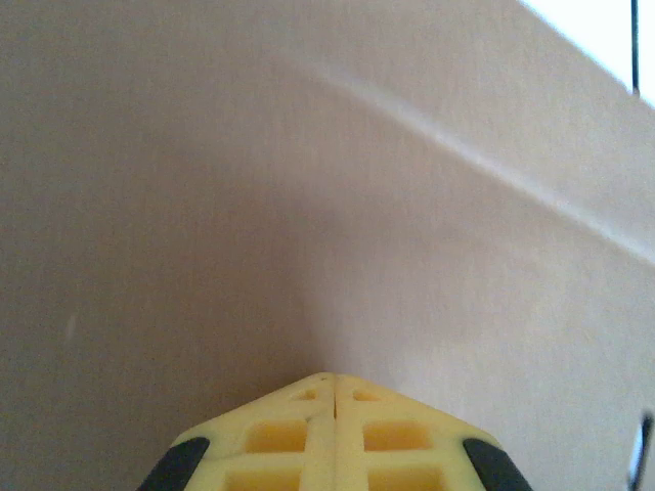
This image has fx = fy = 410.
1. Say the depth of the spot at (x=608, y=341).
14.1cm.
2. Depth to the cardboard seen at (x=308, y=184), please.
9.8cm.
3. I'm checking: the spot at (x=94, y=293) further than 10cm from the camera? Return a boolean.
False
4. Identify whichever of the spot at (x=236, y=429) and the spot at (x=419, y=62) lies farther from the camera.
The spot at (x=419, y=62).
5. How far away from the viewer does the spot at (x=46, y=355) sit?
7.9cm.
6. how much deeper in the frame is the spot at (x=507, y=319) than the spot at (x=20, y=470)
4.5cm.
